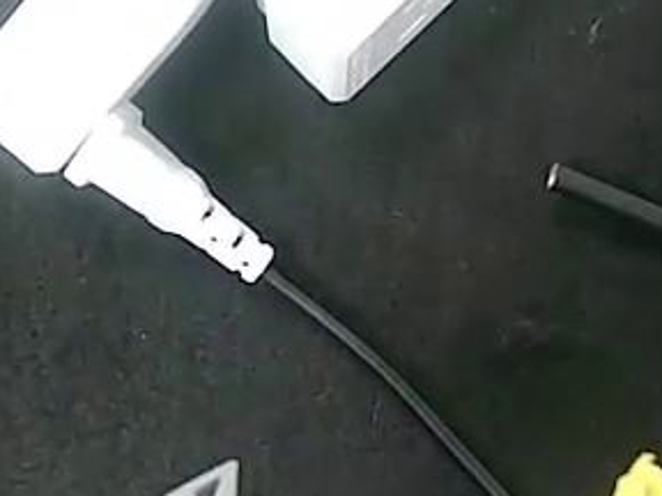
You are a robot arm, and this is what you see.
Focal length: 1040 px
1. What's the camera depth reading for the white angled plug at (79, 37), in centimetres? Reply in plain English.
16.7 centimetres or so.
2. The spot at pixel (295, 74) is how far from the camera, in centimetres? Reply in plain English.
Close to 19.9 centimetres.
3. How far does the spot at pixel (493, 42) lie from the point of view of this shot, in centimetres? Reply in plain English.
20.2 centimetres, roughly.
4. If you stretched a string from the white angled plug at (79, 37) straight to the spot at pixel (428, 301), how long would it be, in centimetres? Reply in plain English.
Approximately 7.8 centimetres.
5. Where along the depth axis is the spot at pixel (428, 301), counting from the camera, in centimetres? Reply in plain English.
The camera is 19.6 centimetres from the spot at pixel (428, 301).
